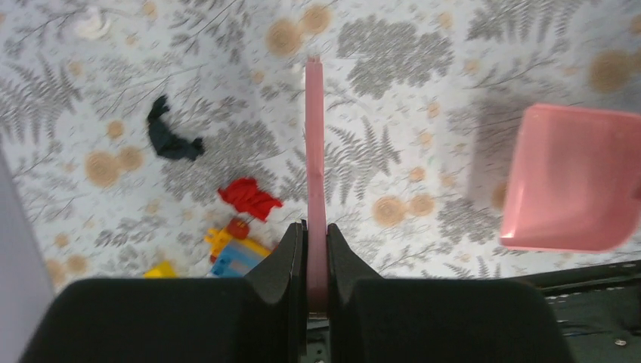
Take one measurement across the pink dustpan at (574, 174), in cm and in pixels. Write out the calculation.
Real span ≈ 16.8 cm
Edges: (568, 250), (581, 108)
Apparent span = √((581 - 568)² + (250 - 108)²) = 143 px
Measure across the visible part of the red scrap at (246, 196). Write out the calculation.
Real span ≈ 5.8 cm
Edges: (231, 183), (267, 214)
Apparent span = √((267 - 231)² + (214 - 183)²) = 48 px
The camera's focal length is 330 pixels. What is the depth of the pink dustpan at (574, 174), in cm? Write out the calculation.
Distance = focal length · real span / apparent span = 330 · 16.8 / 143 = 38.8 cm
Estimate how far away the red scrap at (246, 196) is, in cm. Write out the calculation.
Distance = focal length · real span / apparent span = 330 · 5.8 / 48 = 39.9 cm
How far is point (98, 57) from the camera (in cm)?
37.9
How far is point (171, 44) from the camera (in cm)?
37.3
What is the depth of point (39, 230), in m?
0.428
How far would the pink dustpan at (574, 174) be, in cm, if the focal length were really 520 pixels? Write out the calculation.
Distance = focal length · real span / apparent span = 520 · 16.8 / 143 = 61.1 cm
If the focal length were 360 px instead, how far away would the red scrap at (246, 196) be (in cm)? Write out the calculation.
Distance = focal length · real span / apparent span = 360 · 5.8 / 48 = 43.5 cm
